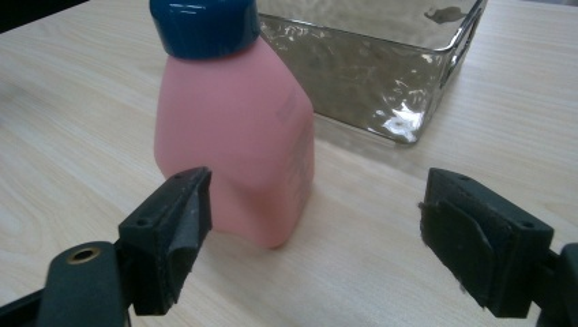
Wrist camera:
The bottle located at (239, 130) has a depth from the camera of 116 millimeters.
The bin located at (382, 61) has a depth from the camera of 184 millimeters.
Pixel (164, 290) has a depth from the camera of 67 millimeters.
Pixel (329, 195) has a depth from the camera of 199 millimeters.
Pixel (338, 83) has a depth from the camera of 217 millimeters.
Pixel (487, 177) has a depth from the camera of 199 millimeters.
